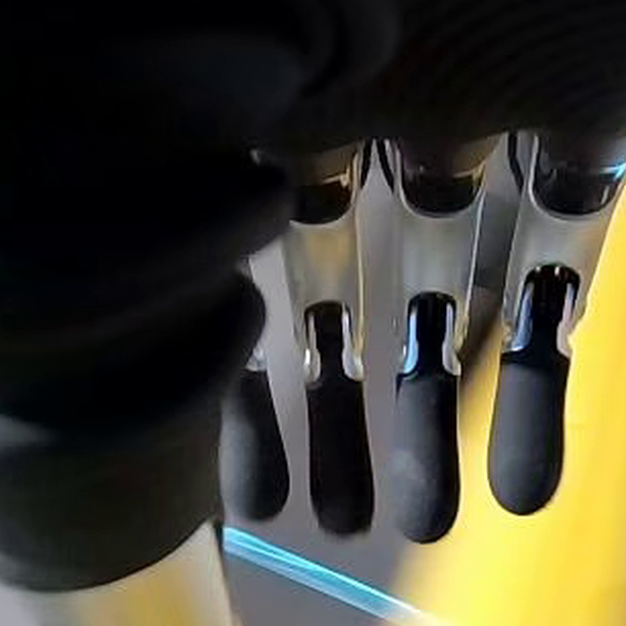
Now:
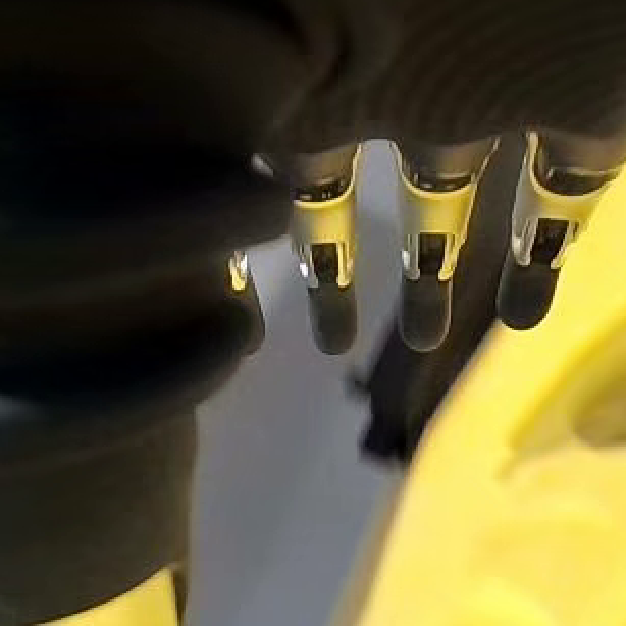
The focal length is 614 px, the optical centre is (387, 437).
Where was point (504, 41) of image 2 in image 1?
on the gripper
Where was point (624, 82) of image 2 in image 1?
on the gripper
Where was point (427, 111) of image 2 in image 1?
on the gripper
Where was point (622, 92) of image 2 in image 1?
on the gripper
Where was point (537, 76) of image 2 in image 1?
on the gripper
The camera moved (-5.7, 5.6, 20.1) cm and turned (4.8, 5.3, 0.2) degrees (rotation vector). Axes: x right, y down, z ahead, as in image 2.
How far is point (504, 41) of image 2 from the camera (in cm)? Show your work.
In image 1: it moves with the camera, so can't triangulate
Depth by eye ≈ 5.9 cm
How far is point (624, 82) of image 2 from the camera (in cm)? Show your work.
In image 1: it moves with the camera, so can't triangulate
Depth by eye ≈ 6.8 cm
